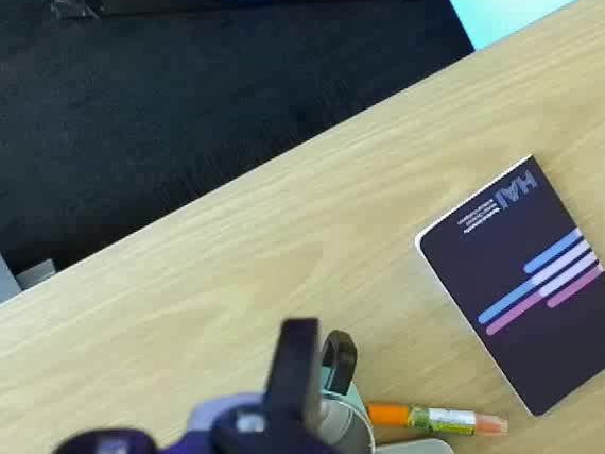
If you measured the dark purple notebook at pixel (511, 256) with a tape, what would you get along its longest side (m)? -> 0.207 metres
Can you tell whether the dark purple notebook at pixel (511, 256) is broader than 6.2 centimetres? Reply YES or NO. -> YES
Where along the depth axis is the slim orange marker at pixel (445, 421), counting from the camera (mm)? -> 709 millimetres
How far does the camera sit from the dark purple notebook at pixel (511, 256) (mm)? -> 701 millimetres
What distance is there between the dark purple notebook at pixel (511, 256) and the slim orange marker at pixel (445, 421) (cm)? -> 16.1 centimetres
